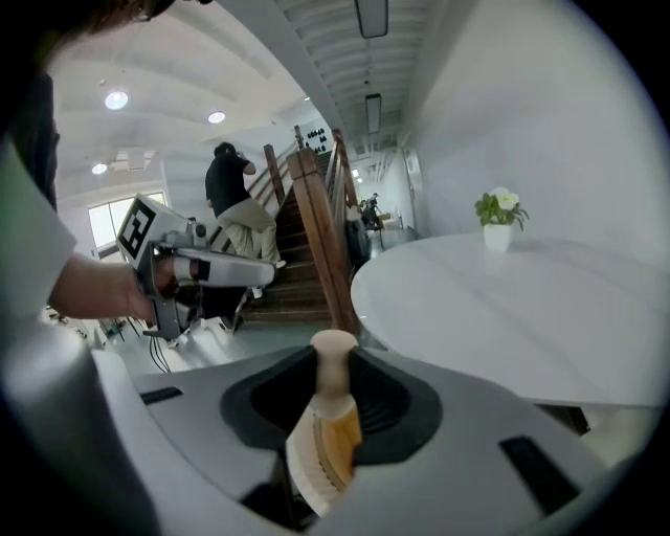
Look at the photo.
- the point at (302, 268) vs the point at (295, 219) farther: the point at (295, 219)
- depth reading for the point at (408, 210): 3.79 m
- the point at (302, 285) depth estimate: 1.59 m
- the point at (408, 210)–the point at (302, 285) distance: 3.58 m
- the point at (250, 348) camera distance: 1.32 m
- Euclidean distance the point at (250, 348) to the point at (238, 344): 0.19 m
